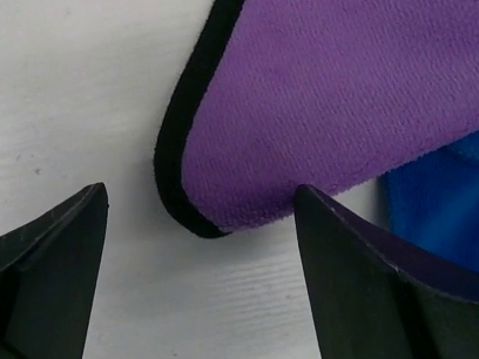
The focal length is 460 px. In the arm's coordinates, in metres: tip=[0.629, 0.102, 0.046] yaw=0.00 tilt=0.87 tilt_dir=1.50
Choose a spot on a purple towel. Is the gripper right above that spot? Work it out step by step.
Purple towel: pixel (397, 20)
Going straight down, the gripper lands at: (196, 189)
Offset right in the image ~ 0.070 m
Offset up in the image ~ 0.060 m
Image right, in the arm's axes = (cos(yaw), sin(yaw)) = (cos(0.00), sin(0.00)) = (1.000, 0.000)
Image up, in the arm's axes = (-sin(yaw), cos(yaw)) = (0.000, 1.000)
Move = offset right * image right + offset up * image up = 0.070 * (1.000, 0.000) + 0.060 * (0.000, 1.000) = (0.070, 0.060) m
Goal = tip + move = (0.629, 0.102) + (0.070, 0.060) = (0.699, 0.162) m
Distance to move = sqrt(0.070**2 + 0.060**2) = 0.092 m
Lined up (within 0.02 m)? 0.092 >= 0.02, so no
